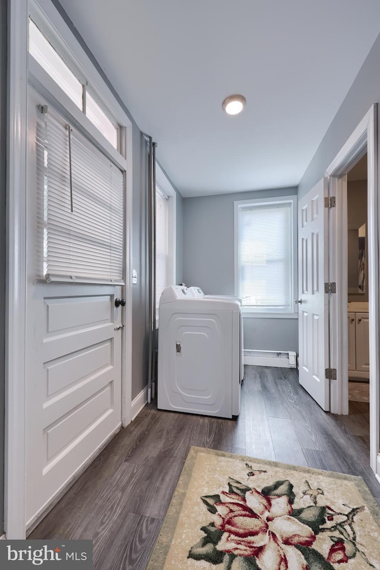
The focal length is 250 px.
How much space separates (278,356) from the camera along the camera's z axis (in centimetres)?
337

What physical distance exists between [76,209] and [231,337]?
4.59ft

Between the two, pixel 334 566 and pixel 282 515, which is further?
pixel 282 515

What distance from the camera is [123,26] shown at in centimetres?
129

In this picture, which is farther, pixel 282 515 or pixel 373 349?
pixel 373 349

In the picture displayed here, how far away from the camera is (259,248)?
3.54 m

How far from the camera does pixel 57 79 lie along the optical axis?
1270mm

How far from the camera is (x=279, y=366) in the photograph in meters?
3.33

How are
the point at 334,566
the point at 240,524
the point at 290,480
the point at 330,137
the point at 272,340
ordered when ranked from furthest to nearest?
the point at 272,340 > the point at 330,137 > the point at 290,480 > the point at 240,524 > the point at 334,566

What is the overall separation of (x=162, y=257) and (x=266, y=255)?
1.50m

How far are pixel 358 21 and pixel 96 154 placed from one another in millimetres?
1567

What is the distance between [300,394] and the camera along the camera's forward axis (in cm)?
243

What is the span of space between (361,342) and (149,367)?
2.34m

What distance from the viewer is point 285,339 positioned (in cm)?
335

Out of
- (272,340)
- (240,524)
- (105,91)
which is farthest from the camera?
(272,340)

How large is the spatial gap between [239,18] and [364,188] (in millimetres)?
2781

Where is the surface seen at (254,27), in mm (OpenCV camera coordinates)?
(338, -1352, 1285)

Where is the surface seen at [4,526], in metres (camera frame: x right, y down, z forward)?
(-0.67, 0.88, 0.89)

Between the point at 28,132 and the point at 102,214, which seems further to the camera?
the point at 102,214

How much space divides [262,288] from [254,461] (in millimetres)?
2389

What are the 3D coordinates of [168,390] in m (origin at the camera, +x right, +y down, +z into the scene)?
(-0.19, 0.91, 2.10)

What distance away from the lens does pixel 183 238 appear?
3.68 m

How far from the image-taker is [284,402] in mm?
2238
